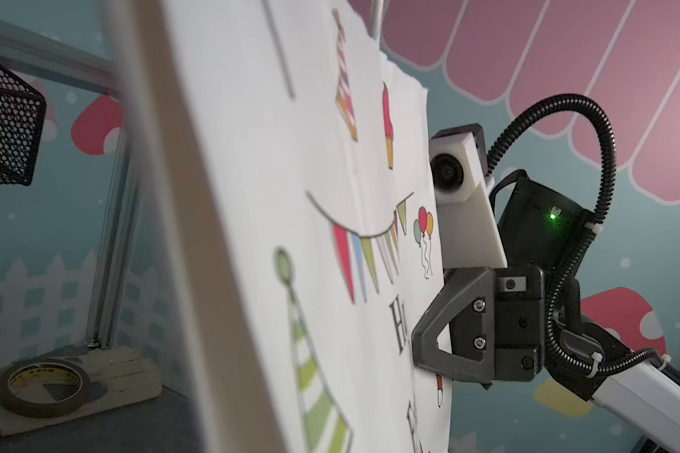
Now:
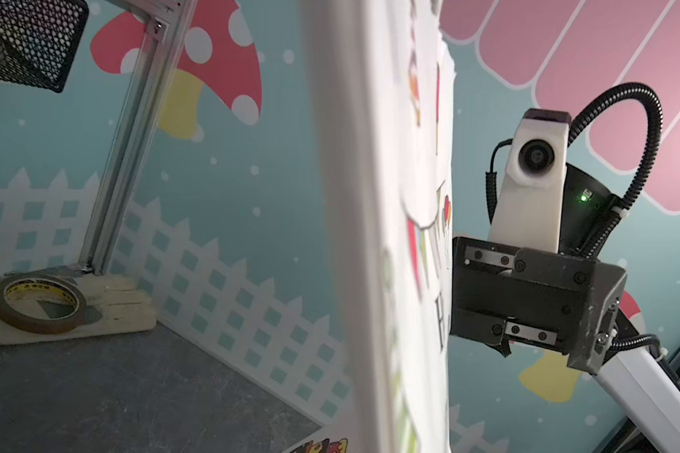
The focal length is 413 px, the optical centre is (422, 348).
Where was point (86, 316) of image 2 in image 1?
[91, 393]
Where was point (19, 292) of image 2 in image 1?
[24, 379]
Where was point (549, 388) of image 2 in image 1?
[566, 403]
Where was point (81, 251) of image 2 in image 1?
[86, 328]
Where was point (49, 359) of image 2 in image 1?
[55, 442]
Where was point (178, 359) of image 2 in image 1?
[185, 422]
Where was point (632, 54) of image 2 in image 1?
[605, 49]
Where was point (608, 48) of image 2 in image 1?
[578, 48]
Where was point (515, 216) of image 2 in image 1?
moved
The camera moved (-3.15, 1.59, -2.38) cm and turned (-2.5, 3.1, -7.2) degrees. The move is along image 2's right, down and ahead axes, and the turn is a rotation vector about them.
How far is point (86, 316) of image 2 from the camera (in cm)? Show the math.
Match in image 1: (91, 393)
Lens distortion: small
Corrected for the turn = (91, 393) rotated by (2.5, -3.1, 7.2) degrees = (51, 331)
Disparity in x = 51 − 86 = -35 px
Pixels from centre = 51 − 422 = -371 px
Depth = (focal length × move right − pixels from centre × move ahead) / disparity = (413 × (-3.15) − (-371) × (-2.38)) / (-35) = (-1300.95 − 882.98) / (-35) = -2183.93 / (-35) = 62.4 cm
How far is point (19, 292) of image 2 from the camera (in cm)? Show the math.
Match in image 1: (24, 379)
Lens distortion: small
Corrected for the turn = (24, 379) rotated by (2.5, -3.1, 7.2) degrees = (-21, 308)
Disparity in x = -21 − 19 = -40 px
Pixels from centre = -21 − 422 = -443 px
Depth = (focal length × move right − pixels from centre × move ahead) / disparity = (413 × (-3.15) − (-443) × (-2.38)) / (-40) = (-1300.95 − 1054.34) / (-40) = -2355.29 / (-40) = 58.9 cm
